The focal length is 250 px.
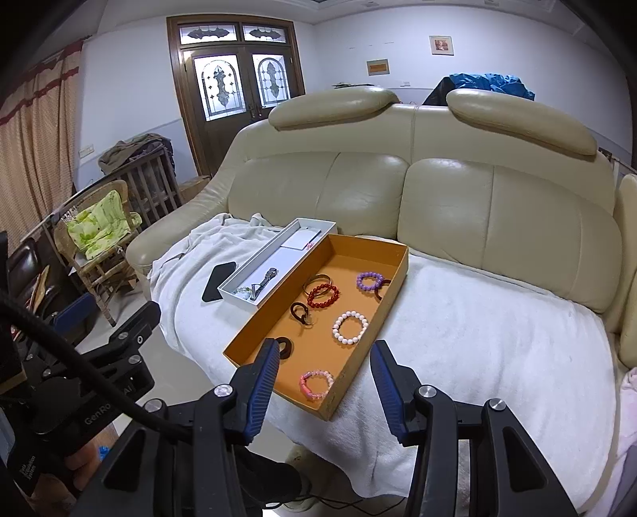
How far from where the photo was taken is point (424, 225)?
0.576 metres

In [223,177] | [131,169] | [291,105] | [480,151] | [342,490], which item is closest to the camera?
[342,490]

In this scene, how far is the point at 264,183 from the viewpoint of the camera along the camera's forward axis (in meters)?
0.851

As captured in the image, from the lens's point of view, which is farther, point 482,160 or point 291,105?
point 291,105

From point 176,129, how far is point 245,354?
2817mm

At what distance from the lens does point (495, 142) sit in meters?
0.484

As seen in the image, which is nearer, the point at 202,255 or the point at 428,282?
the point at 428,282

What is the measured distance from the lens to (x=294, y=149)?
866mm

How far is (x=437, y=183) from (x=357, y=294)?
14.55 inches

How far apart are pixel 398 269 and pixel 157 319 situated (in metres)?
0.401

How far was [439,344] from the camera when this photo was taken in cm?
37.0

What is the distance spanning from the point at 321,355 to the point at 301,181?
0.588 metres

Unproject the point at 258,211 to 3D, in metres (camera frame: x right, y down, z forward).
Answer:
(-0.234, -0.256, 0.860)

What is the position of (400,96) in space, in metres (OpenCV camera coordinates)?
(1.238, -2.916, 2.920)

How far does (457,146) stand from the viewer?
0.556 m

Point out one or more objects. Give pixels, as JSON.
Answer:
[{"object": "pink bracelet", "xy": [317, 384]}]

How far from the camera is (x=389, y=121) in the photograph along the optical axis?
65.9 centimetres

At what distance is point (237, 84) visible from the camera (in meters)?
2.341
